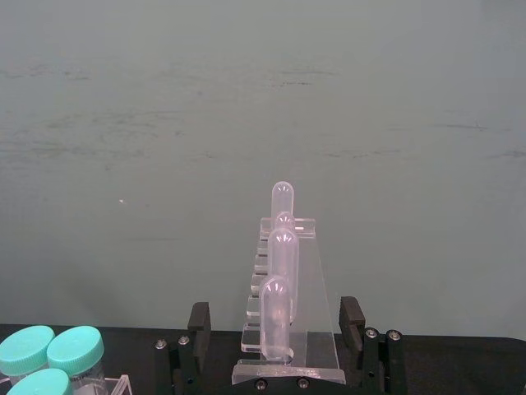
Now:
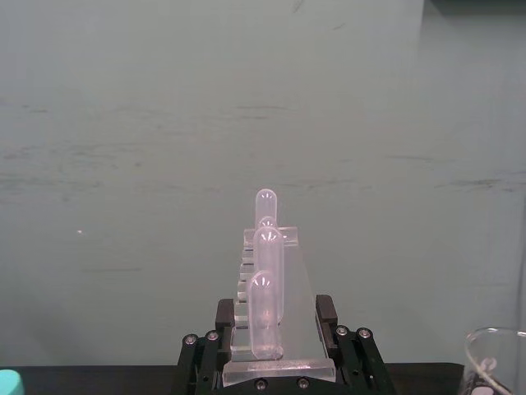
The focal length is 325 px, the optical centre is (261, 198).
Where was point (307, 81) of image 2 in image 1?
[355, 44]
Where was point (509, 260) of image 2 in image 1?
out of view
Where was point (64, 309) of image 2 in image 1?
[107, 275]
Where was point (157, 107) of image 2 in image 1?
[198, 73]
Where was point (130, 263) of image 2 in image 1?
[169, 232]
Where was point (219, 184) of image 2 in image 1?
[259, 154]
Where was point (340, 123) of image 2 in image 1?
[388, 89]
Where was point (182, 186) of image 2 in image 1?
[222, 155]
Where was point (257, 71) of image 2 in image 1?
[302, 33]
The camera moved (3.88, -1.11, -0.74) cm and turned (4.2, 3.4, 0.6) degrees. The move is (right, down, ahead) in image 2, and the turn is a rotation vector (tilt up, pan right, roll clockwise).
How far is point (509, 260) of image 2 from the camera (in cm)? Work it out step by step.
In image 1: out of view, so can't triangulate
Depth ≈ 68.0 cm
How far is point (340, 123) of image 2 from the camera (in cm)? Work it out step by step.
In image 1: (388, 89)
Lens distortion: small
Corrected for the turn = (388, 89) rotated by (-4.2, -3.4, -0.6) degrees = (363, 116)
Parallax in x = 363 − 340 = 23 px
Pixels from centre = 363 − 261 = 102 px
Depth = (focal length × move right − pixels from centre × move ahead) ÷ parallax = (325 × 3.88 − 102 × (-0.74)) ÷ 23 = (1261 − (-75.48)) ÷ 23 = 1336.48 ÷ 23 = 58.1 cm
